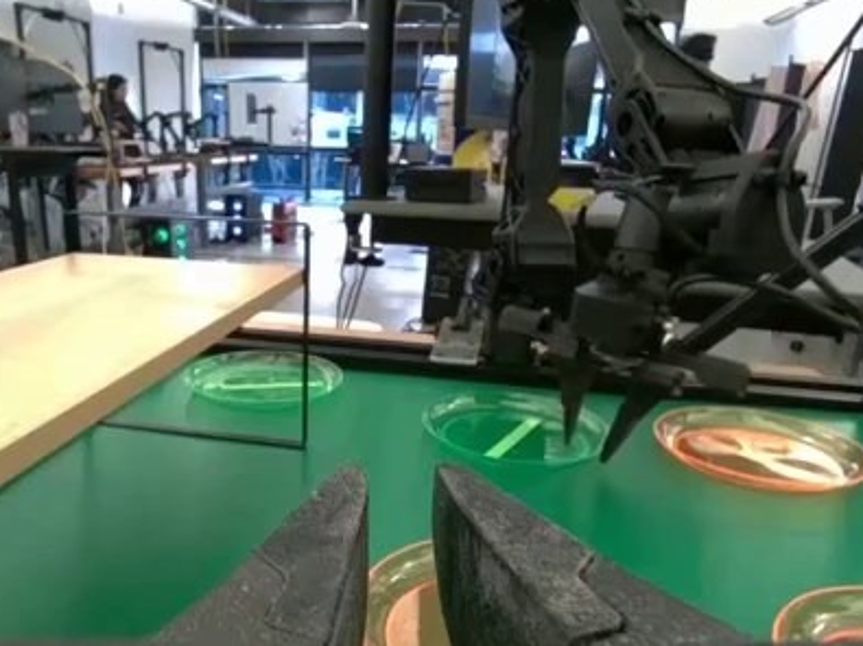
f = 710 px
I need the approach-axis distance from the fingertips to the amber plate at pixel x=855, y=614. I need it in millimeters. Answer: 222
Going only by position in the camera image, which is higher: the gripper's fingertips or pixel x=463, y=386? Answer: pixel x=463, y=386
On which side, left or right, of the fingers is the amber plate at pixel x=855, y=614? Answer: right
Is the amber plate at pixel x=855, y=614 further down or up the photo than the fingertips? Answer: down
